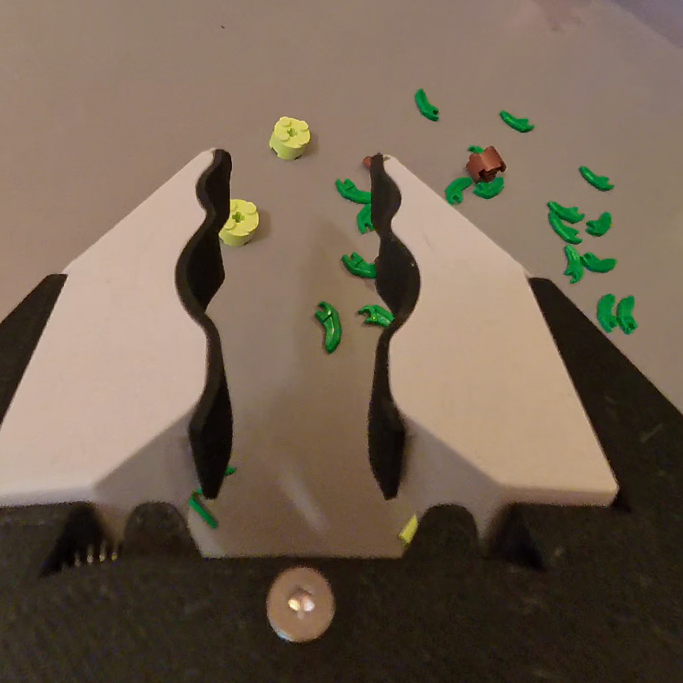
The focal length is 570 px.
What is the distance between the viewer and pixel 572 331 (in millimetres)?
88

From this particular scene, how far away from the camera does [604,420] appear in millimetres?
77

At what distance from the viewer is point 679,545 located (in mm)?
67

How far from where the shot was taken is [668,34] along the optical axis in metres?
0.37

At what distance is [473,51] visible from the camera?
0.973ft

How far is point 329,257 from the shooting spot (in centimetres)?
22.8

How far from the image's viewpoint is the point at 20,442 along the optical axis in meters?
0.07

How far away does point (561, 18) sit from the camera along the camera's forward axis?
33.3 cm
